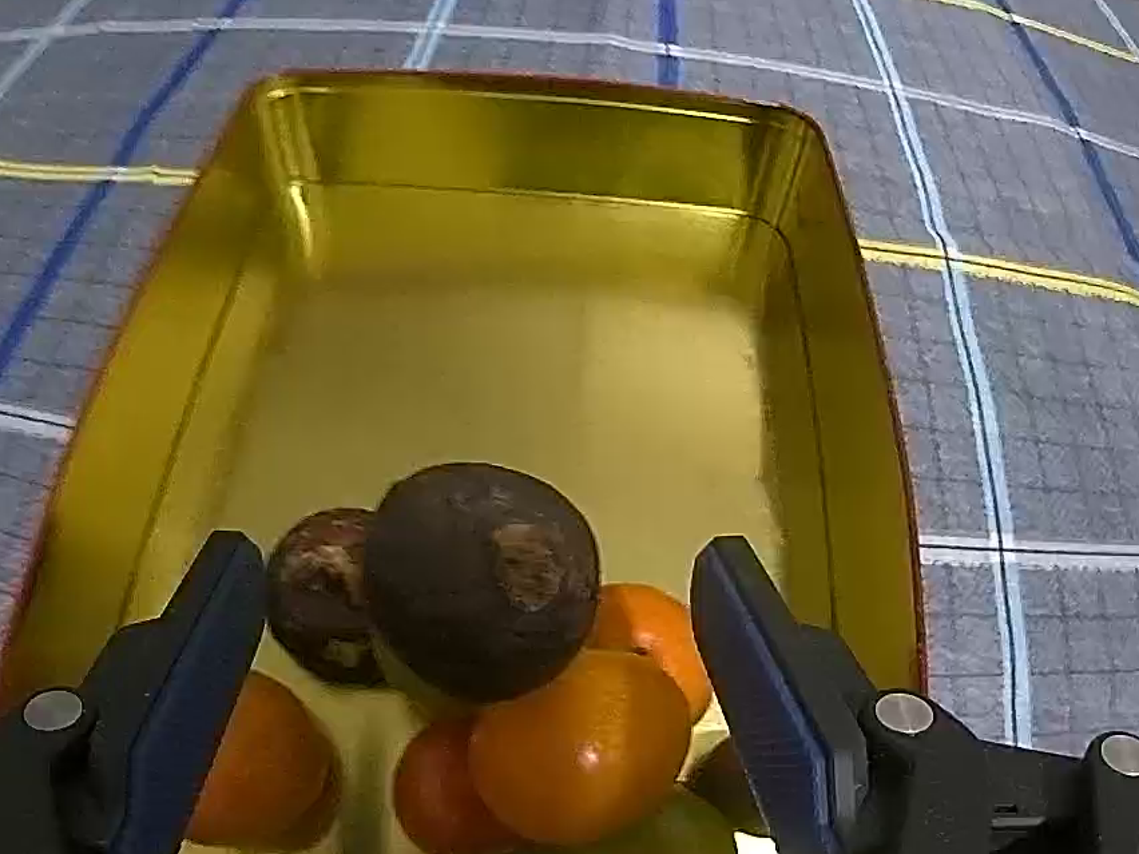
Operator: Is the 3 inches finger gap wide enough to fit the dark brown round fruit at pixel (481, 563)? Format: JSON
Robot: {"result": true}
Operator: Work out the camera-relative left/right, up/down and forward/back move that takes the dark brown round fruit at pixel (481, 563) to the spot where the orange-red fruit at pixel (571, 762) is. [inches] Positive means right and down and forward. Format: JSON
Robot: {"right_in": 0.6, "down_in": 1.3, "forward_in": -0.1}
